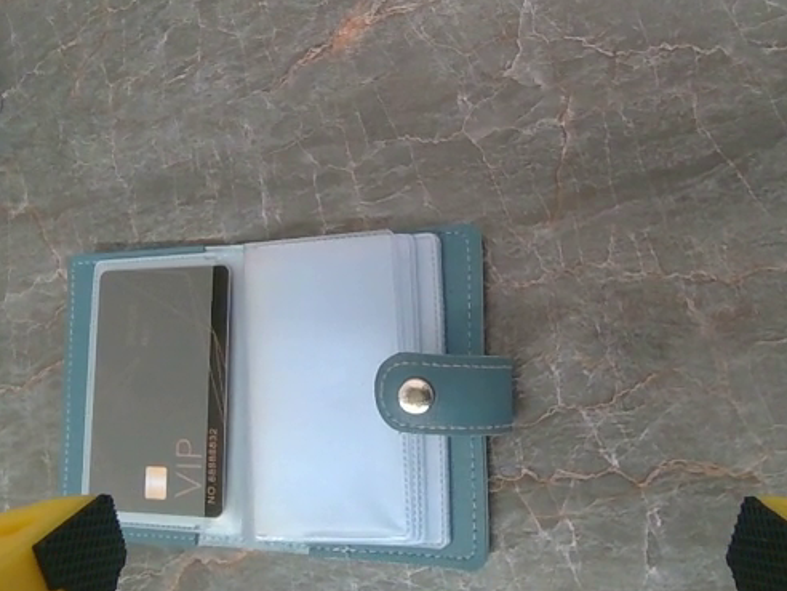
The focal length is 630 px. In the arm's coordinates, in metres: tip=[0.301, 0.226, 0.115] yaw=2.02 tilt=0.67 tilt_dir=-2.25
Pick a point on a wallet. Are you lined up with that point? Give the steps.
Wallet: at (296, 394)
Going straight down, the gripper lands at: (531, 453)
Offset right in the picture ≈ -0.074 m
Offset up in the picture ≈ 0.018 m
Picture right, in the arm's axes = (cos(yaw), sin(yaw)) = (cos(2.02), sin(2.02)) = (-0.434, 0.901)
Picture up, in the arm's axes = (-sin(yaw), cos(yaw)) = (-0.901, -0.434)
Move = offset right · picture right + offset up · picture up = -0.074 · (-0.434, 0.901) + 0.018 · (-0.901, -0.434) = (0.016, -0.074) m
Goal = tip + move = (0.301, 0.226) + (0.016, -0.074) = (0.317, 0.152) m
Length of the move = √(0.016² + (-0.074)²) = 0.076 m
Lined up (within 0.02 m)? 0.076 ≥ 0.02, so no
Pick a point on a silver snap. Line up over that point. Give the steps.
Silver snap: at (418, 391)
Going straight down, the gripper lands at: (531, 453)
Offset right in the picture ≈ -0.025 m
Offset up in the picture ≈ 0.019 m
Picture right, in the arm's axes = (cos(yaw), sin(yaw)) = (cos(2.02), sin(2.02)) = (-0.434, 0.901)
Picture up, in the arm's axes = (-sin(yaw), cos(yaw)) = (-0.901, -0.434)
Move = offset right · picture right + offset up · picture up = -0.025 · (-0.434, 0.901) + 0.019 · (-0.901, -0.434) = (-0.006, -0.031) m
Goal = tip + move = (0.301, 0.226) + (-0.006, -0.031) = (0.295, 0.195) m
Length of the move = √((-0.006)² + (-0.031)²) = 0.032 m
Lined up already (within 0.02 m)? 0.032 ≥ 0.02, so no
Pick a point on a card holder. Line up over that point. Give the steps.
Card holder: at (450, 526)
Going straight down, the gripper lands at: (531, 453)
Offset right in the picture ≈ -0.023 m
Offset up in the picture ≈ -0.021 m
Picture right, in the arm's axes = (cos(yaw), sin(yaw)) = (cos(2.02), sin(2.02)) = (-0.434, 0.901)
Picture up, in the arm's axes = (-sin(yaw), cos(yaw)) = (-0.901, -0.434)
Move = offset right · picture right + offset up · picture up = -0.023 · (-0.434, 0.901) + (-0.021) · (-0.901, -0.434) = (0.029, -0.012) m
Goal = tip + move = (0.301, 0.226) + (0.029, -0.012) = (0.330, 0.214) m
Length of the move = √(0.029² + (-0.012)²) = 0.031 m
Lined up already (within 0.02 m)? 0.031 ≥ 0.02, so no
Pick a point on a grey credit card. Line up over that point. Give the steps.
Grey credit card: at (157, 434)
Going straight down, the gripper lands at: (531, 453)
Offset right in the picture ≈ -0.128 m
Offset up in the picture ≈ 0.003 m
Picture right, in the arm's axes = (cos(yaw), sin(yaw)) = (cos(2.02), sin(2.02)) = (-0.434, 0.901)
Picture up, in the arm's axes = (-sin(yaw), cos(yaw)) = (-0.901, -0.434)
Move = offset right · picture right + offset up · picture up = -0.128 · (-0.434, 0.901) + 0.003 · (-0.901, -0.434) = (0.053, -0.117) m
Goal = tip + move = (0.301, 0.226) + (0.053, -0.117) = (0.354, 0.109) m
Length of the move = √(0.053² + (-0.117)²) = 0.128 m
Lined up already (within 0.02 m)? 0.128 ≥ 0.02, so no
